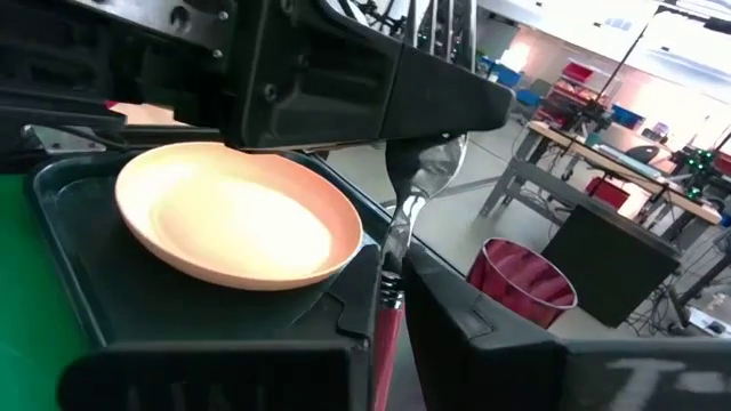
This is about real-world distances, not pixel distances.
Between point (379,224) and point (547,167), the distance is 3.11 metres.
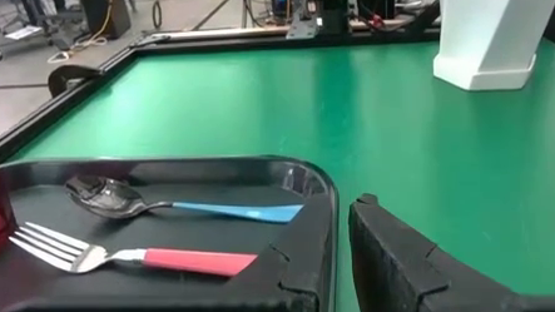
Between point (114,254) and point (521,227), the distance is 0.31 metres.
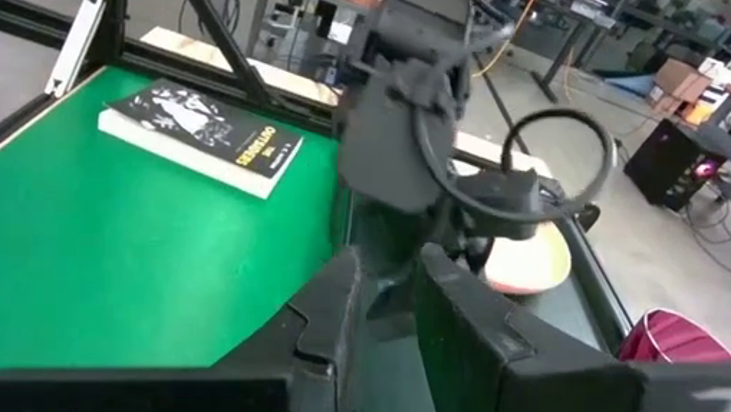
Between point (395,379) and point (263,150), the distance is 0.33 metres.
